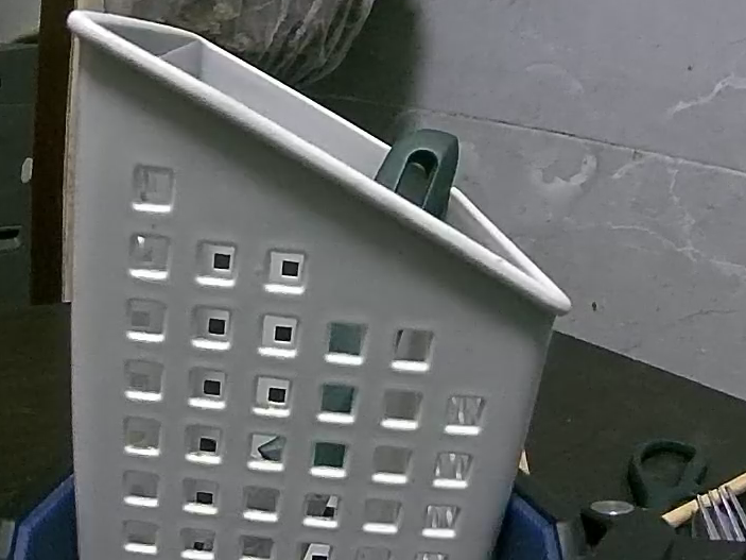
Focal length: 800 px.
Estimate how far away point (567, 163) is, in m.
0.533
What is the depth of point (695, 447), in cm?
35.5
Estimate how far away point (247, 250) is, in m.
0.102
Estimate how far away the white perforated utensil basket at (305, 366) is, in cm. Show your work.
Physical size: about 6.6 cm
Edges: (72, 360), (543, 357)
Size in pixels = sqrt((543 - 72)^2 + (360 - 357)^2) = 471 px
Distance from the camera = focal length * physical size / size in pixels = 800 * 6.6 / 471 = 11.2 cm
